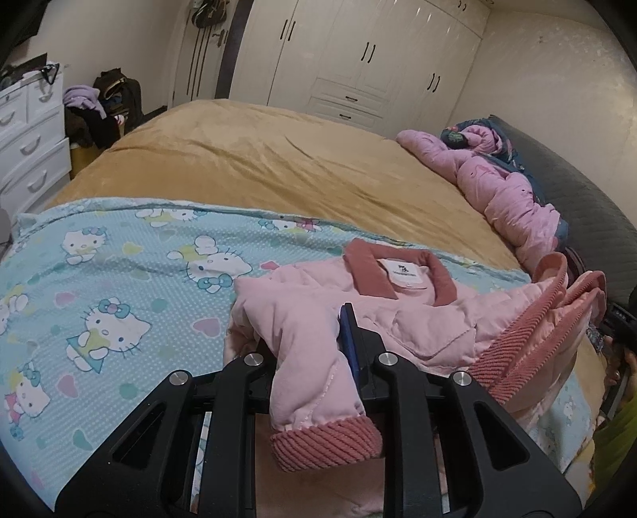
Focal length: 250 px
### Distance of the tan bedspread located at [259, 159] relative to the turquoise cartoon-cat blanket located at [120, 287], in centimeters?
Approximately 51.0 centimeters.

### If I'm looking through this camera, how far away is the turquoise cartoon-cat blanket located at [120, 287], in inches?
Approximately 10.0 inches.

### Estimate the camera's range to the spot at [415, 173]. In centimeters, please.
Approximately 110.0 centimeters.

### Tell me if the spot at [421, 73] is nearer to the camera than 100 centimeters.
Nope.

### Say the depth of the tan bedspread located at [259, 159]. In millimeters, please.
Approximately 643 millimeters.

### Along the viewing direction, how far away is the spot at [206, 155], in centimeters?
Approximately 59.2 centimeters.

